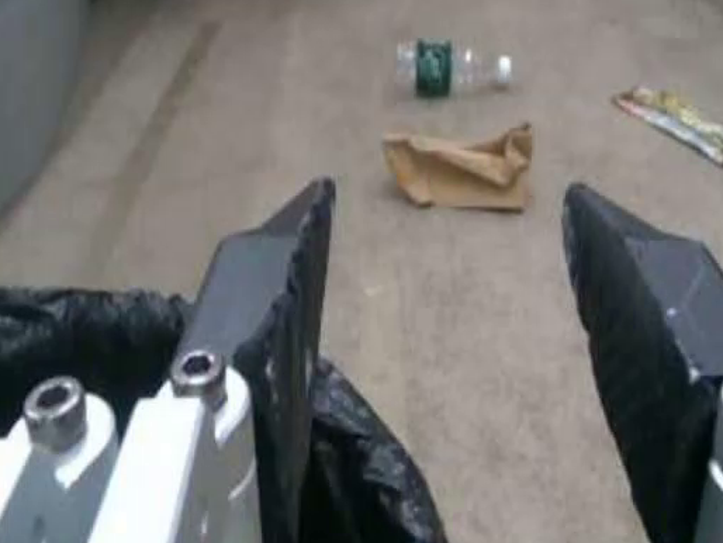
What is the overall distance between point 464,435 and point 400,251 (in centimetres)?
23.2

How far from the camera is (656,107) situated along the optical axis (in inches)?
37.36

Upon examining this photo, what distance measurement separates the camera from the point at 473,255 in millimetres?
762

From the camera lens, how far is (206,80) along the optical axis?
3.825 feet

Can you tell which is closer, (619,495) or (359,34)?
(619,495)

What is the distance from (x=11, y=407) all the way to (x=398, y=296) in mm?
487

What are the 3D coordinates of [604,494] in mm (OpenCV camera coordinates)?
(191, 131, 531)

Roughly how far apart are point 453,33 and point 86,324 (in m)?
1.047

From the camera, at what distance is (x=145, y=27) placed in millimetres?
1366

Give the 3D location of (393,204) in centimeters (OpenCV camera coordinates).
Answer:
(4.1, -6.3, 85.1)

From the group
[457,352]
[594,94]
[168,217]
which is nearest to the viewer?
[457,352]

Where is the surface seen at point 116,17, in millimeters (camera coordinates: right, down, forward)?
(-500, -393, 1419)

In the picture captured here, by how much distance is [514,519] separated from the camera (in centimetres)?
52.4

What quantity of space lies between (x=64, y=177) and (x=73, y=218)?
10.3cm

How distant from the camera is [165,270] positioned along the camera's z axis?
31.26 inches

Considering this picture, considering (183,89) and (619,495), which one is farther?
(183,89)

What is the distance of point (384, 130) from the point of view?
3.228 ft

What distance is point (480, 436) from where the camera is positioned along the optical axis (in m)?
0.583

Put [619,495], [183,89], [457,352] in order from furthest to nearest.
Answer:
[183,89] → [457,352] → [619,495]

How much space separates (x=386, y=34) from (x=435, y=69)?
260 millimetres

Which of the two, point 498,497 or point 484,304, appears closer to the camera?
point 498,497

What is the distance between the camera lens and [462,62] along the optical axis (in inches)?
40.63

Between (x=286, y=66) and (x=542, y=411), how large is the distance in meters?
0.741
